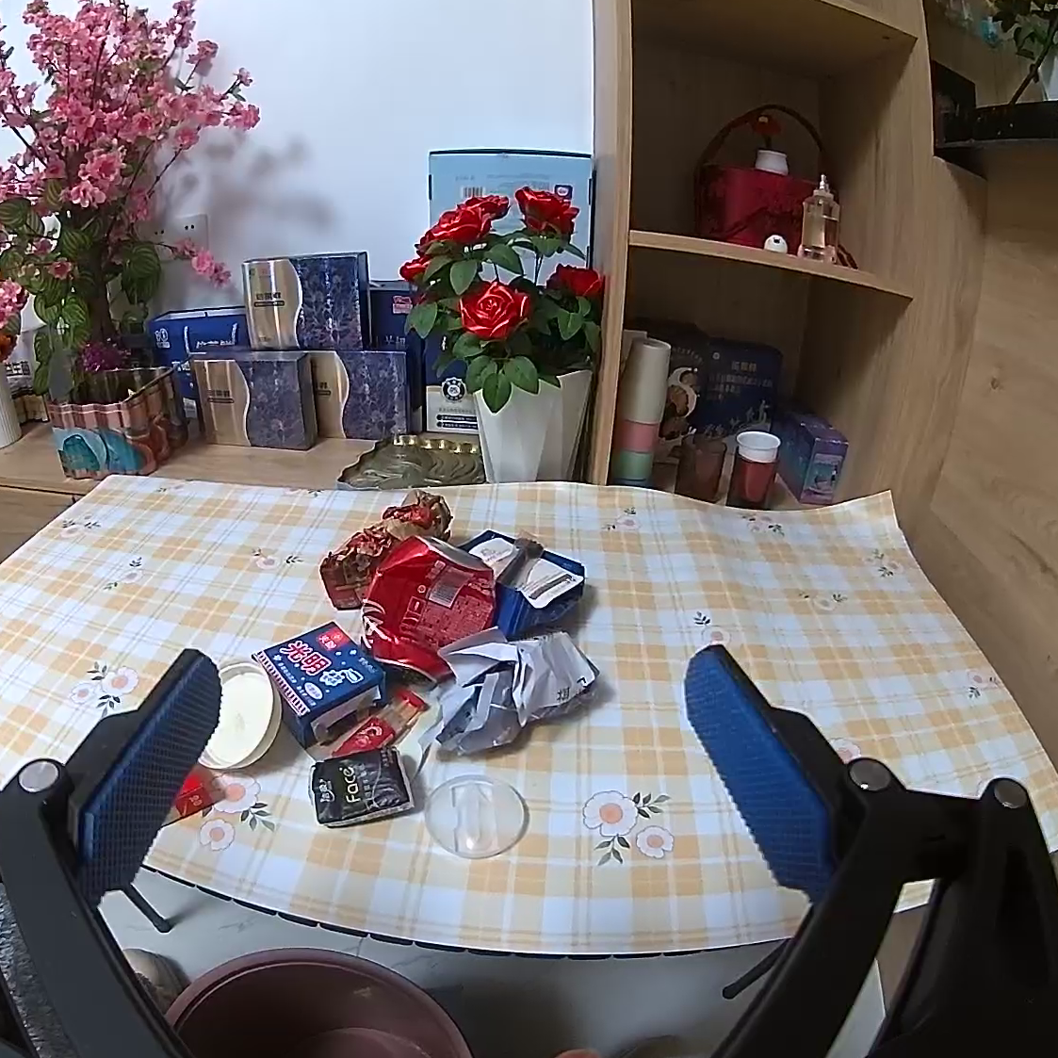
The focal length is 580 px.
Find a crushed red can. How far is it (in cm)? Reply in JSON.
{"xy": [431, 594], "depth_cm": 43.2}
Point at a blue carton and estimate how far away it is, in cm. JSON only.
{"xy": [325, 678], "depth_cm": 42.1}
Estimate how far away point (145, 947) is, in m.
0.565
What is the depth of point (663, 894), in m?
0.287
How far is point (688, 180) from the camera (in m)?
0.838
